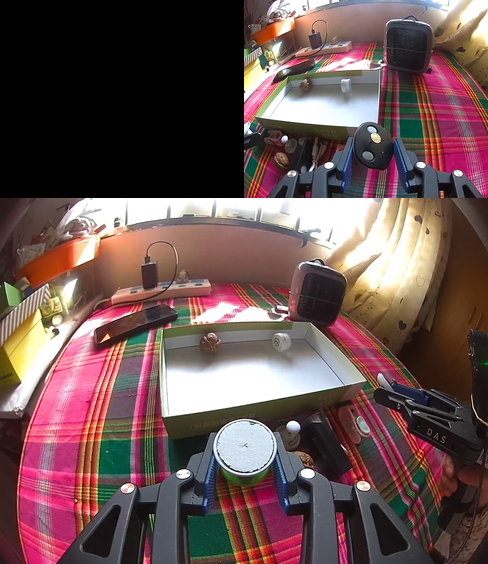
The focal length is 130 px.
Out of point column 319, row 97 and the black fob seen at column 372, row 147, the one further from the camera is point column 319, row 97.
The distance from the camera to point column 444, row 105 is 0.214 metres.
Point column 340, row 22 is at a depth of 0.533 metres.
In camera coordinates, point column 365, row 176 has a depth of 0.136 metres.
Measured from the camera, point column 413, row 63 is 0.276 metres away.
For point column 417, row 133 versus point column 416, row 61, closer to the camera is point column 417, row 133.
